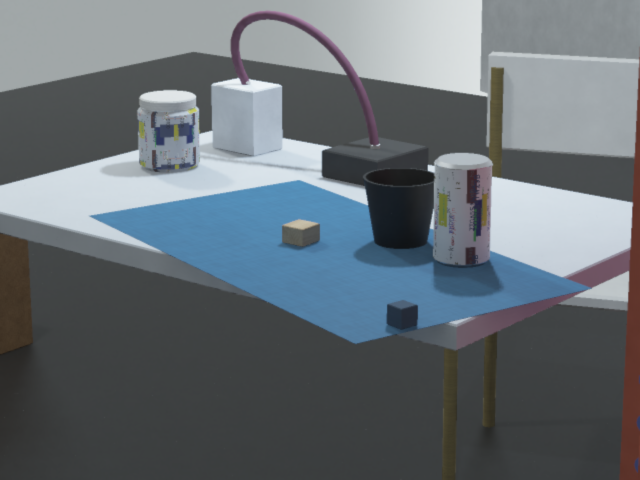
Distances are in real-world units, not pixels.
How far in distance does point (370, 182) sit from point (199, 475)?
71.16 inches

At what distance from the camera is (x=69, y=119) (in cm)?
717.2

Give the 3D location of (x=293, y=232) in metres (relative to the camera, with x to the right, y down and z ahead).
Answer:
(-0.032, -0.009, 2.173)

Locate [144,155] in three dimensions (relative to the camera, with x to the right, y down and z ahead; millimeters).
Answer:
(-245, -118, 2526)

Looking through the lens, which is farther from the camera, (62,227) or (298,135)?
(298,135)

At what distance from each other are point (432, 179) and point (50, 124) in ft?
16.593

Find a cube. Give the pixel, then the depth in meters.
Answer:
(402, 314), 1.874 meters

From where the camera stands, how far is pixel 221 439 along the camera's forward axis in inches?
158.28

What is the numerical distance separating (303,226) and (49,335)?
2.622 meters

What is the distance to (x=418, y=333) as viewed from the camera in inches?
75.98

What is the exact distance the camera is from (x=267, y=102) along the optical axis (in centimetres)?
261.0

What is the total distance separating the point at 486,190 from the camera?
2069 millimetres

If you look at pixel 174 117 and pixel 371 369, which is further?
pixel 371 369

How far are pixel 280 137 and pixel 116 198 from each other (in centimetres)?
34.4

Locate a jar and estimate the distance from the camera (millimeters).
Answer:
(168, 131), 2501 millimeters

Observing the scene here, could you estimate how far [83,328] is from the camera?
15.570 ft

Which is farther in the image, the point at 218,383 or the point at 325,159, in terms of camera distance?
the point at 218,383

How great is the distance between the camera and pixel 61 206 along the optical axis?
2.353 meters

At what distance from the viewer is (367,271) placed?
2075mm
